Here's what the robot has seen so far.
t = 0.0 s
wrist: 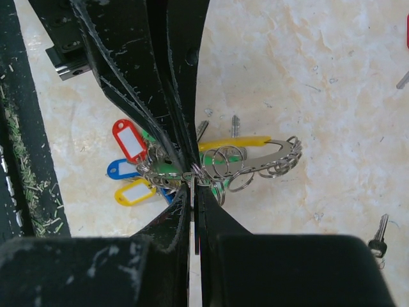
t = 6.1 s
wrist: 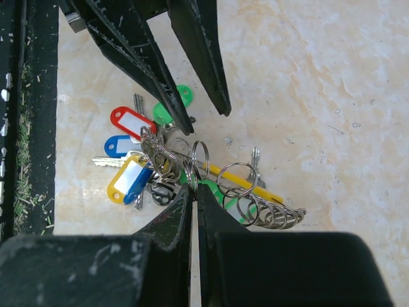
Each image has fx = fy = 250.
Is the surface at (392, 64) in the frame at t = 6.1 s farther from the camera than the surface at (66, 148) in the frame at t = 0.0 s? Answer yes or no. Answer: Yes.
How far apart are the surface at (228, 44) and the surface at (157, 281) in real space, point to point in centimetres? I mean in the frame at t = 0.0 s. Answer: 26.5
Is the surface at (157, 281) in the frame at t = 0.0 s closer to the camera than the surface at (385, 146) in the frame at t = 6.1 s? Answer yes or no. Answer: Yes.
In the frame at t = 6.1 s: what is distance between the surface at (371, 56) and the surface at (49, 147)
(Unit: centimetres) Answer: 37.2
